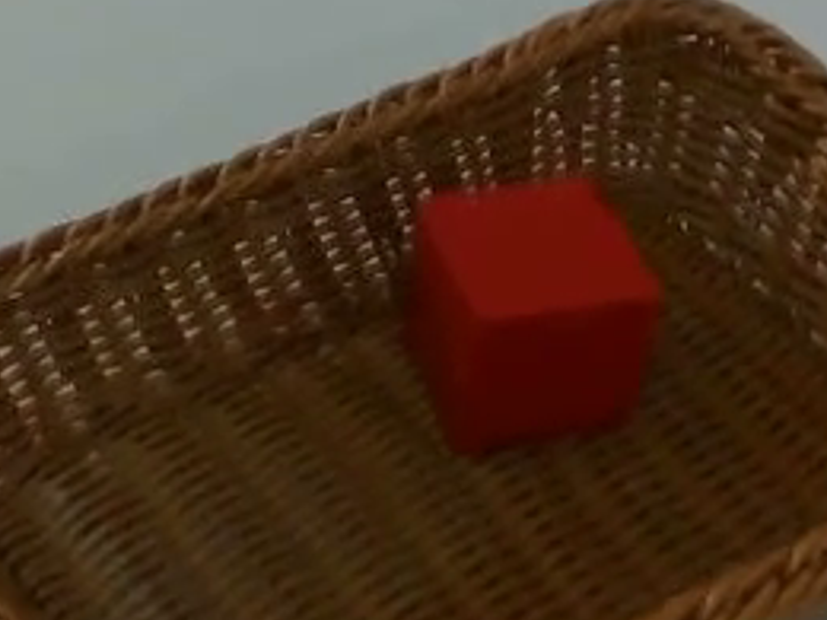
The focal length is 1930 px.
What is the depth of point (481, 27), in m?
0.65
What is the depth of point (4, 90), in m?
0.63
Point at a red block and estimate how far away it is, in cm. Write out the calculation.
Location: (539, 300)
Endpoints: (520, 184), (548, 437)
Apparent span = √((548 - 520)² + (437 - 184)²) = 255 px
Actual span ≈ 6.7 cm
Distance = focal length · actual span / apparent span = 1930 · 6.7 / 255 = 50.7 cm
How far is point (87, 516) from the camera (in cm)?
50.5
